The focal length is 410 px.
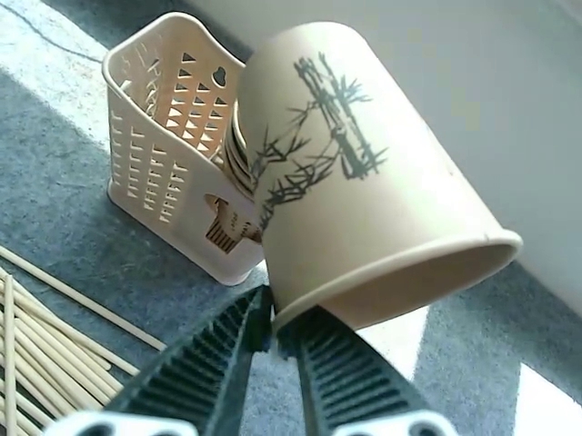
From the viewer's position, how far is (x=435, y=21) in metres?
0.343

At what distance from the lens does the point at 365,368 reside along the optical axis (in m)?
0.092

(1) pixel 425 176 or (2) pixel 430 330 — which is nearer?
(1) pixel 425 176

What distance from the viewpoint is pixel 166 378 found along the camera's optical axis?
3.42 inches

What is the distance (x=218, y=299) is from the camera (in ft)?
1.169

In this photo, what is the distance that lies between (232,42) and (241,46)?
0.011 meters

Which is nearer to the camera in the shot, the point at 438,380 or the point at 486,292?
the point at 438,380

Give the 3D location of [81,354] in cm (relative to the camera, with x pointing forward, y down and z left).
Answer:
(29.7, 9.9, 15.9)

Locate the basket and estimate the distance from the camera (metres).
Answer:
(165, 137), 0.227 metres

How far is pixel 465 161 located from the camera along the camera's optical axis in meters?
0.446

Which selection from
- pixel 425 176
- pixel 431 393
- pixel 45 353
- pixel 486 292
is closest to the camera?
pixel 425 176

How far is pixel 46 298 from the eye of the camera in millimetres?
304

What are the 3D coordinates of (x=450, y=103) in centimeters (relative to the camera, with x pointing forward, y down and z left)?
(39.8, -11.2, -14.4)

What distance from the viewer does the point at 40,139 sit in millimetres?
343

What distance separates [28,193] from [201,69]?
0.573 feet

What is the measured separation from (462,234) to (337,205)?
0.030 metres

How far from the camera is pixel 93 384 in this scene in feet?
0.961

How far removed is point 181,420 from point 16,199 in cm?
31.7
